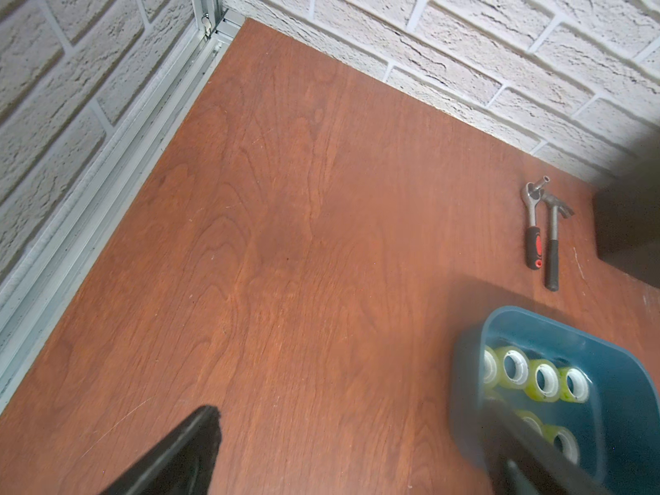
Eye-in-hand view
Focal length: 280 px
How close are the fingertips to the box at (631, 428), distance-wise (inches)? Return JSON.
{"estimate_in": 17.1}
